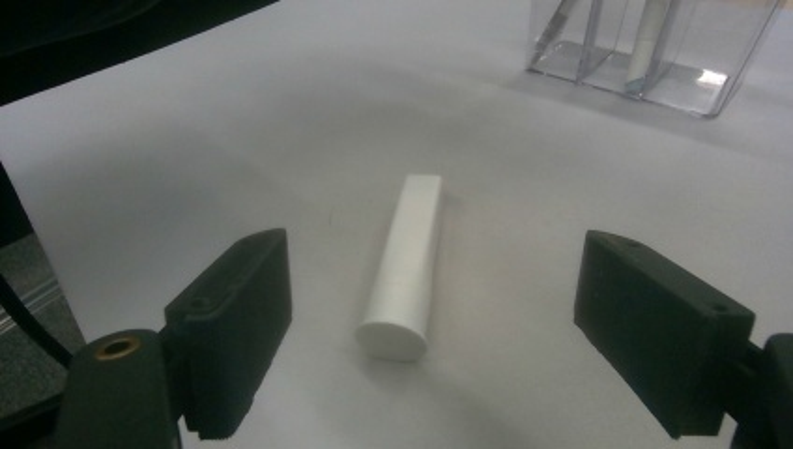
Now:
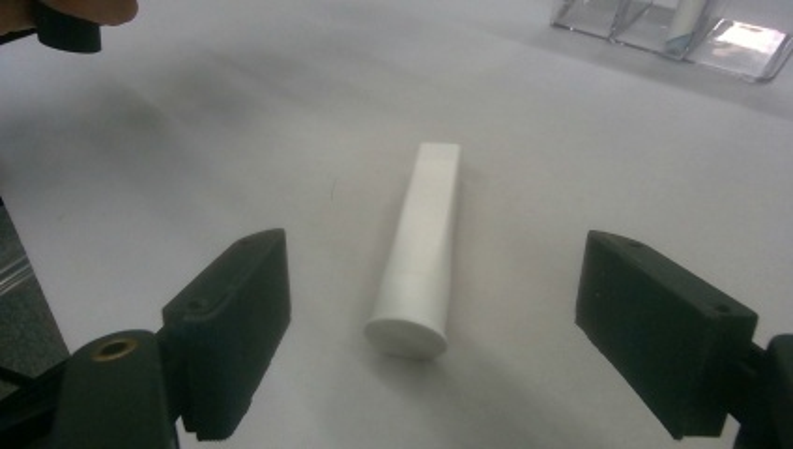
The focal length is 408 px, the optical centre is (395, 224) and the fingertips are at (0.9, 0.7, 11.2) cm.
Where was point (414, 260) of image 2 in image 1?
[399, 273]
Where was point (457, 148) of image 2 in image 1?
[439, 179]
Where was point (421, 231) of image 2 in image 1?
[406, 249]
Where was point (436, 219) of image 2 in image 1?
[419, 239]
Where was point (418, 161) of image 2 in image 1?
[403, 191]
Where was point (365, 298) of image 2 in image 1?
[357, 310]
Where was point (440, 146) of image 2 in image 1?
[424, 177]
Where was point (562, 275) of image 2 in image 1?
[533, 288]
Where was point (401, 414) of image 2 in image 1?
[389, 409]
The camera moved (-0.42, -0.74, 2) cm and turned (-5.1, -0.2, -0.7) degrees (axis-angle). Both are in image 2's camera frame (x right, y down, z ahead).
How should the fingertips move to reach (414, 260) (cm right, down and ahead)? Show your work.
Match in image 1: (399, 273)
Lens distortion: small
With the camera's turn undone = (399, 273) rotated by (5.1, 0.2, 0.7) degrees = (400, 237)
Parallax in y = 237 - 260 = -23 px
Pixels from centre = 237 - 224 = 13 px
Depth = (focal length * move down - pixels from centre * move ahead) / parallax = (408 * (-0.74) - 13 * 2) / (-23) = (-301.92 - 26) / (-23) = -327.92 / (-23) = 14.3 cm
Right of the camera = (x - centre x) * depth / focal length = (414 - 395) * 14.3 / 408 = 0.7 cm
Down from the camera = (y - centre y) * depth / focal length = (260 - 224) * 14.3 / 408 = 1.3 cm
Offset = (right, down, depth) - fingertips = (0.7, 1.3, 14.3) - (0.9, 0.7, 11.2) = (-0.2, 0.6, 3.1) cm
Would closing now pinch that exact spot? no
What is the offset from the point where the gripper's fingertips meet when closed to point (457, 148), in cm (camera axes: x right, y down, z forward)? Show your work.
Match in image 1: (439, 179)
Lens distortion: small
With the camera's turn undone = (439, 179) rotated by (5.1, 0.2, 0.7) degrees = (442, 142)
Parallax in x = 442 - 457 = -15 px
Pixels from centre = 442 - 395 = 47 px
Depth = (focal length * move right - pixels from centre * move ahead) / parallax = (408 * (-0.42) - 47 * 2) / (-15) = (-171.36 - 94) / (-15) = -265.36 / (-15) = 17.7 cm
Right of the camera = (x - centre x) * depth / focal length = (457 - 395) * 17.7 / 408 = 2.7 cm
Down from the camera = (y - centre y) * depth / focal length = (148 - 224) * 17.7 / 408 = -3.3 cm
Offset = (right, down, depth) - fingertips = (2.7, -3.3, 17.7) - (0.9, 0.7, 11.2) = (1.8, -4.0, 6.5) cm
Would closing now pinch that exact spot? no
